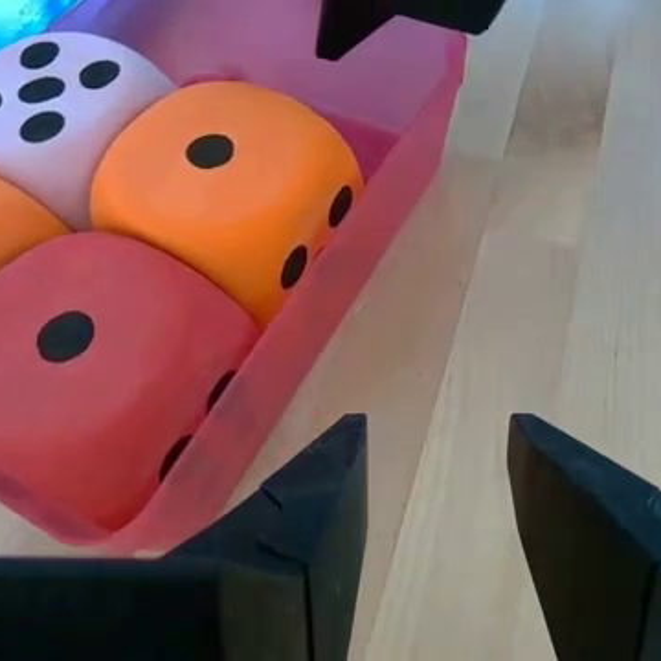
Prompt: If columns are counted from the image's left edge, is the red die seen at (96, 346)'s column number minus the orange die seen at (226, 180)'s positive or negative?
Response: negative

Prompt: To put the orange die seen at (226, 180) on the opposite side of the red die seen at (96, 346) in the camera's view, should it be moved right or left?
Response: left

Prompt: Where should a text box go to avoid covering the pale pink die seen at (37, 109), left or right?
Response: right

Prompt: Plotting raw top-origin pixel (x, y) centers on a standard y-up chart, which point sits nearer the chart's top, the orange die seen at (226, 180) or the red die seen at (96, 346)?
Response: the red die

